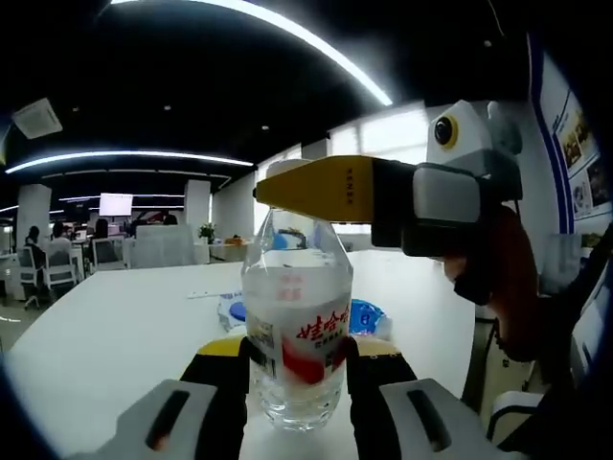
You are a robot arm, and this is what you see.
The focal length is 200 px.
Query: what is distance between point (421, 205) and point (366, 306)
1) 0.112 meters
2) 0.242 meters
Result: 2
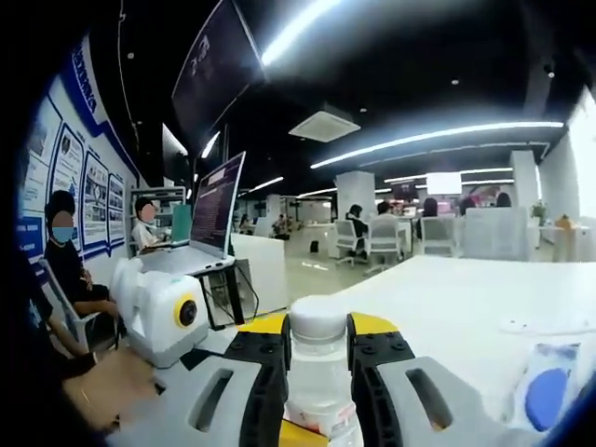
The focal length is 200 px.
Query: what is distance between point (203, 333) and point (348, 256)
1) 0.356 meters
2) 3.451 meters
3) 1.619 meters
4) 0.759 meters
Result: 2
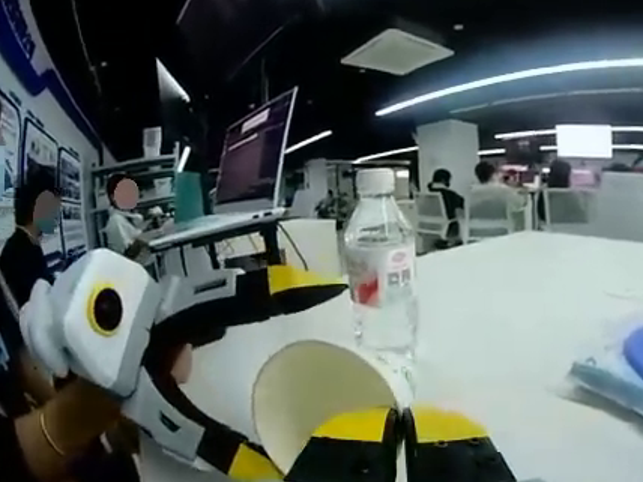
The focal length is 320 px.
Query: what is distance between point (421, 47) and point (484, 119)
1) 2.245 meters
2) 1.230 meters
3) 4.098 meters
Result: 1
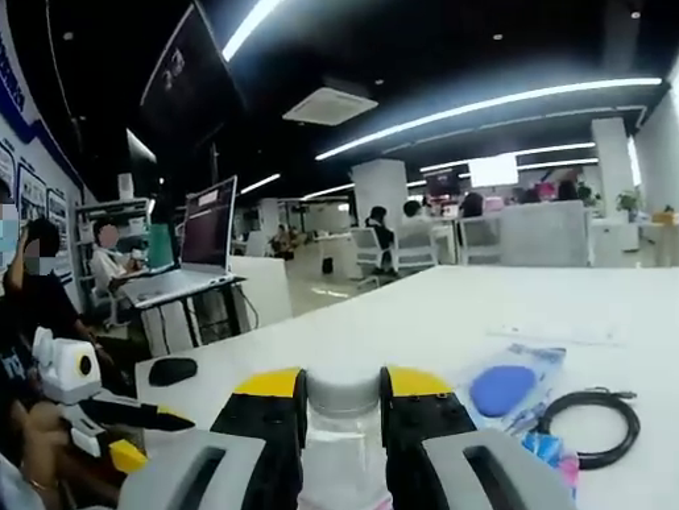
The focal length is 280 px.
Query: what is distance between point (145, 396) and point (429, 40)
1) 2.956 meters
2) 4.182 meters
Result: 1
